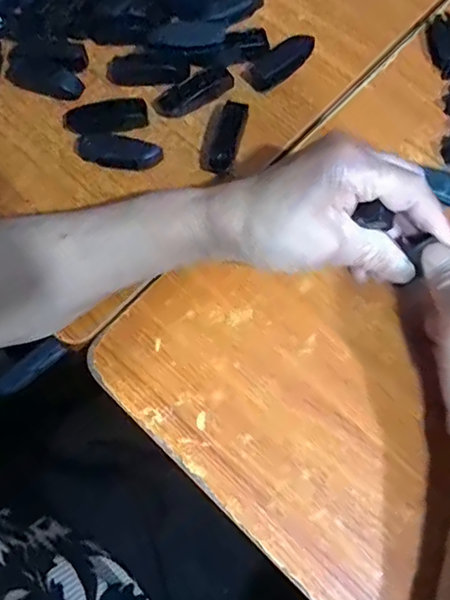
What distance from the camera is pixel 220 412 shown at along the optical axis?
317 millimetres

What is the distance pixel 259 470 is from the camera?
1.010ft

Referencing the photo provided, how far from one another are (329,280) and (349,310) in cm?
2.2

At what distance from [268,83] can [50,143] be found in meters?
0.16

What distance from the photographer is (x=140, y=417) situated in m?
0.32

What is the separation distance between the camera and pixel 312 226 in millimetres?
282

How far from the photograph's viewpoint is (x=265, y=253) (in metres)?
0.29

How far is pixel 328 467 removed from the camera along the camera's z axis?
0.31m

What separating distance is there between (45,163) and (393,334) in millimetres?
256

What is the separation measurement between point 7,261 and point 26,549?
151 mm

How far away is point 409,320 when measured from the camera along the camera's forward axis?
0.33 m

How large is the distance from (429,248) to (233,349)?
0.13m

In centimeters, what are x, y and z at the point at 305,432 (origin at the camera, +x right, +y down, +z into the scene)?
(4.6, 7.6, 31.3)

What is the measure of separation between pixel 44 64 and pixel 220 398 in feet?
0.91

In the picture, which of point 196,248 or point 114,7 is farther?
point 114,7

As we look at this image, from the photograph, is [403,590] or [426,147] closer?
[403,590]

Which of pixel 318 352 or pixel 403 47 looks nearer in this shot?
pixel 318 352

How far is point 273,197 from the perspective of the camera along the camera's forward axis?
288 millimetres

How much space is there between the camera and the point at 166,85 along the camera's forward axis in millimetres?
389

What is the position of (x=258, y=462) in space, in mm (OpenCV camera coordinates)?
(19, 92, 309)

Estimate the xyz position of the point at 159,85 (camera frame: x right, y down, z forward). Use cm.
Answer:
(-4.8, -15.8, 39.0)
